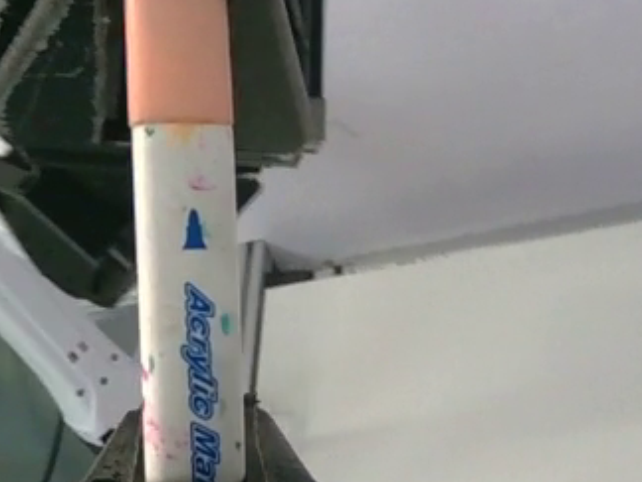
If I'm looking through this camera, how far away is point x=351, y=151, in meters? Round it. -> About 0.84 meters.
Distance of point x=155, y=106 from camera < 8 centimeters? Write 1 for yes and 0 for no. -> 0
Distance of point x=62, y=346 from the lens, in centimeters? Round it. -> About 54 centimeters.
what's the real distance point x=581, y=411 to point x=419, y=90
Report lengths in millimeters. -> About 310 millimeters.
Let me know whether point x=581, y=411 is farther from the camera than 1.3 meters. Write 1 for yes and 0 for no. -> 0
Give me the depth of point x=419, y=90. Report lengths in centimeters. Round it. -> About 79 centimeters.
